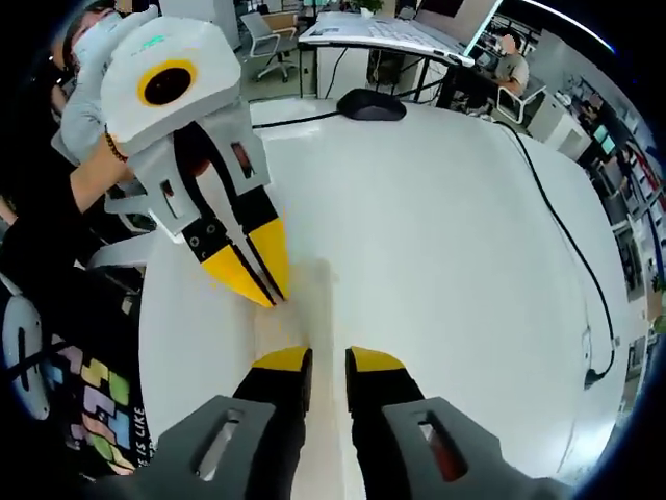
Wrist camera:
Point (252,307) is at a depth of 16.2 centimeters.
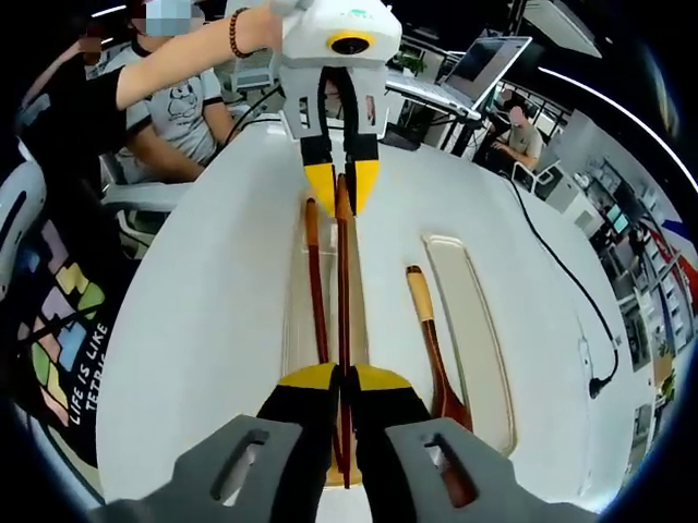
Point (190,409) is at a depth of 10.0 centimeters.
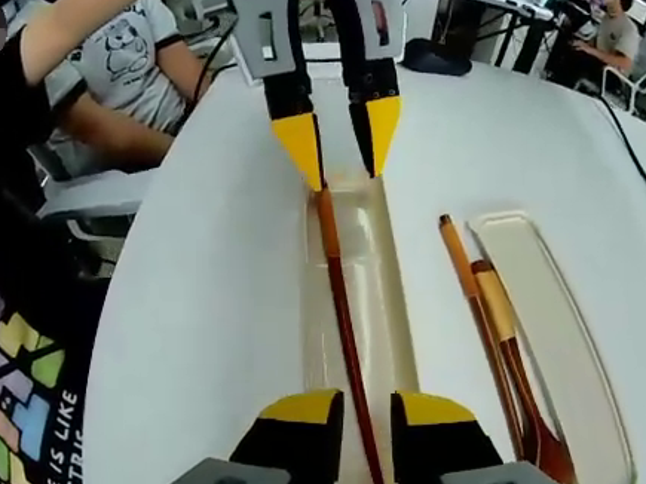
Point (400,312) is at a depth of 17.1 centimeters.
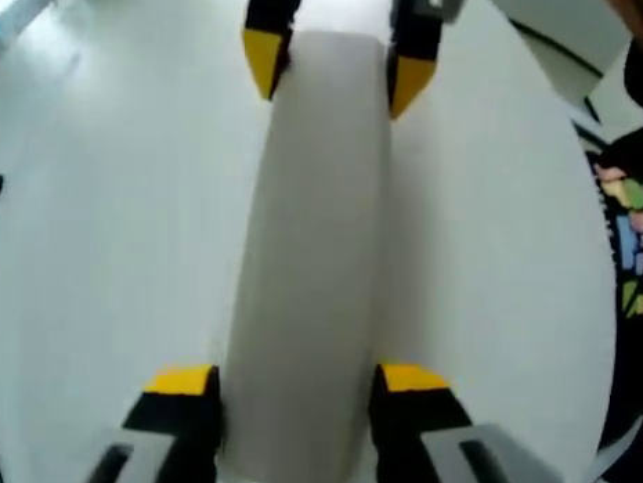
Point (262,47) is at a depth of 11.6 centimeters.
